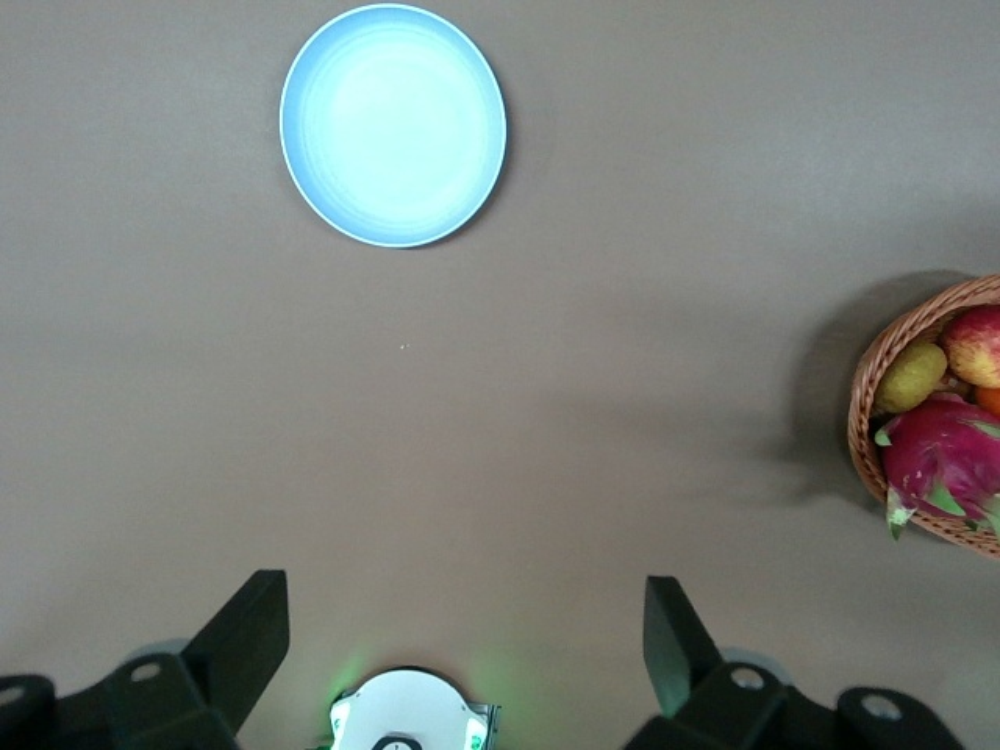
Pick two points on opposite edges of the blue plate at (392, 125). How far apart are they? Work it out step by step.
Real size ≈ 19.7 cm
Edges: (280, 125), (507, 125)
Size in pixels = 507 − 280 = 227 px
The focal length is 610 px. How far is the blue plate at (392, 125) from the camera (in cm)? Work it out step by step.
Distance from the camera = focal length × real size ÷ size in pixels = 610 × 19.7 ÷ 227 = 52.9 cm
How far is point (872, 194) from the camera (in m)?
0.552
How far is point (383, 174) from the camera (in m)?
0.546
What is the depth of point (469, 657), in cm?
70.5
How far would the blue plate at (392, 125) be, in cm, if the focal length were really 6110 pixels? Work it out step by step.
Distance from the camera = focal length × real size ÷ size in pixels = 6110 × 19.7 ÷ 227 = 530.3 cm
